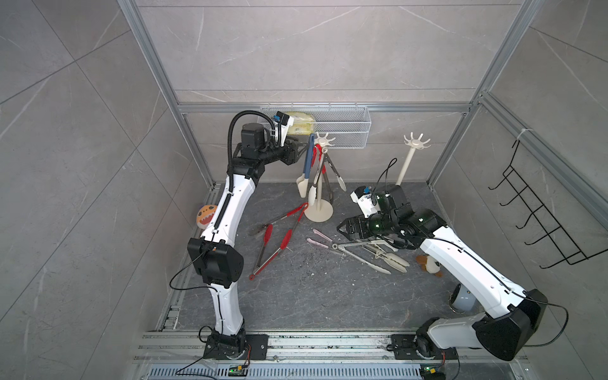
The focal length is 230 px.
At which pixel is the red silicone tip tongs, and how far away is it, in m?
(286, 239), 0.947 m
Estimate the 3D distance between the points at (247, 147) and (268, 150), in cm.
7.1
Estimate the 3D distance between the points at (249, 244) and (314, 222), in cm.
30.6
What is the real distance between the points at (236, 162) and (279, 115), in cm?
19.0
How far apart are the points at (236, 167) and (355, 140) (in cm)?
58.0
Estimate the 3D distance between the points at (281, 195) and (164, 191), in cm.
50.6
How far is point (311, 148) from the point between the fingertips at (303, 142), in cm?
3.7
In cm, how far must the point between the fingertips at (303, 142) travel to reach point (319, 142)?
5.8
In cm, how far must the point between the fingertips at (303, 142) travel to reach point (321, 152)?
7.0
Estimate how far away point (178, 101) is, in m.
0.928
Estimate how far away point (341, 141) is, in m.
0.987
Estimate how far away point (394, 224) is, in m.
0.549
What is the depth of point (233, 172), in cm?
58.4
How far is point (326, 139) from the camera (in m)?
0.810
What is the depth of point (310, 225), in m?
1.060
